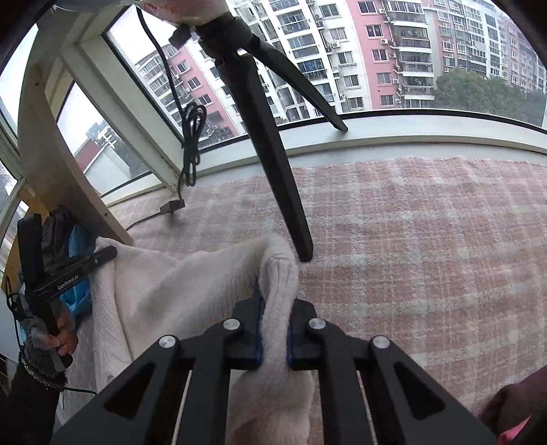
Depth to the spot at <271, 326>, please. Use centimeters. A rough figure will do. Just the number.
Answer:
9
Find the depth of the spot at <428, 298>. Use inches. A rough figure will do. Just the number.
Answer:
5
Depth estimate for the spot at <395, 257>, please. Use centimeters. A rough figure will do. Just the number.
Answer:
15
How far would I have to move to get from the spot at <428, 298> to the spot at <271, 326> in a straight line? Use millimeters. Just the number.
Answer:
120
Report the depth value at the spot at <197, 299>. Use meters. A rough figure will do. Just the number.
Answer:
0.16
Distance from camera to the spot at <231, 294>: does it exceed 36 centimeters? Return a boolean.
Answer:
false
